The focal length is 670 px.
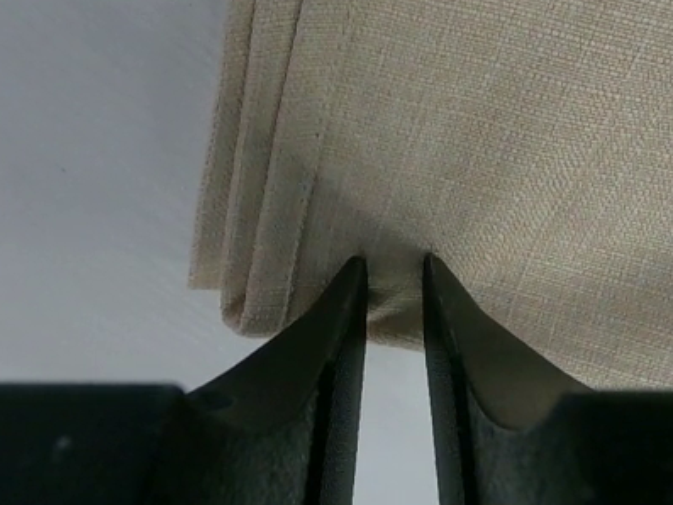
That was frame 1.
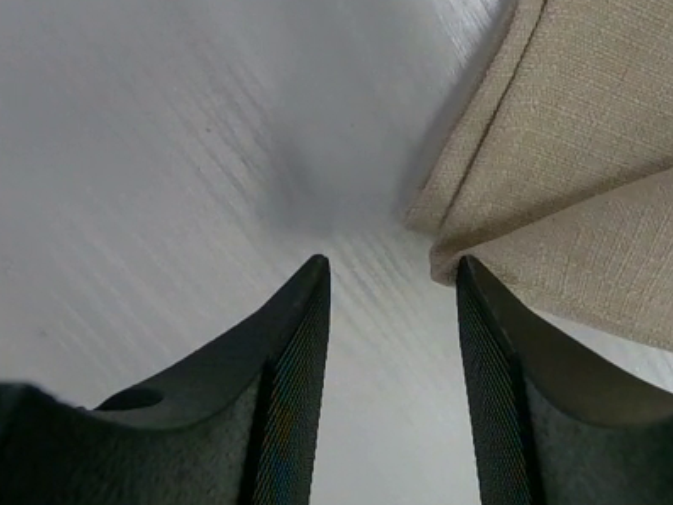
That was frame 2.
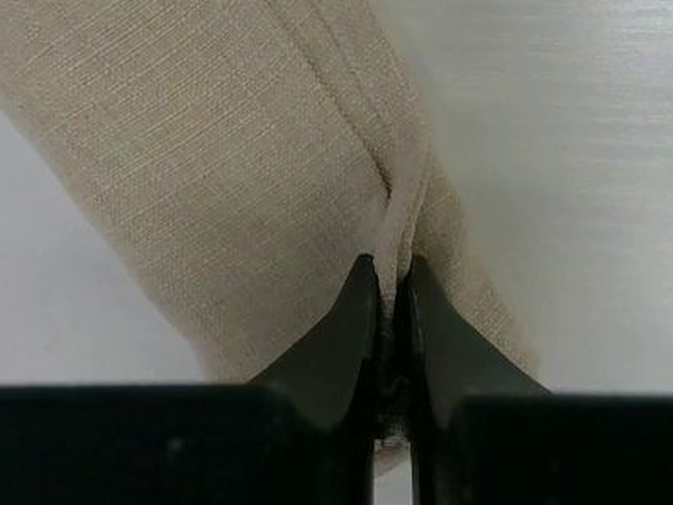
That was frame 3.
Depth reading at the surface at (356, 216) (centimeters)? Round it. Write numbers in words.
sixteen centimetres
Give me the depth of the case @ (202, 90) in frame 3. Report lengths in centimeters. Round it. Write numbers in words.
fifteen centimetres
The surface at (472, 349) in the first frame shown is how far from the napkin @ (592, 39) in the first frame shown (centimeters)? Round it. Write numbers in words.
six centimetres
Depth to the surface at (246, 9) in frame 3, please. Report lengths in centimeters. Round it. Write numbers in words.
fifteen centimetres
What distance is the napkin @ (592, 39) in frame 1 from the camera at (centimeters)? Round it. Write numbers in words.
eleven centimetres
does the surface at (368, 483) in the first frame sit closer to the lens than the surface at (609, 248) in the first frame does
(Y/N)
N
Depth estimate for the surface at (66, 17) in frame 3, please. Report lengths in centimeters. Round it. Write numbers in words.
fifteen centimetres
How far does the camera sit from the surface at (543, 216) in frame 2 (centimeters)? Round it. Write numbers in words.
sixteen centimetres
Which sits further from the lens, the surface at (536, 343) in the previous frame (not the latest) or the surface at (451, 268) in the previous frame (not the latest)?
the surface at (451, 268) in the previous frame (not the latest)
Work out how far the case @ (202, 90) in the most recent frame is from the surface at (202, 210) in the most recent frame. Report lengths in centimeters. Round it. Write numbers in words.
three centimetres
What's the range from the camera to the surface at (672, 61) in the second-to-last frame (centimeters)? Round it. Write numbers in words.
fourteen centimetres
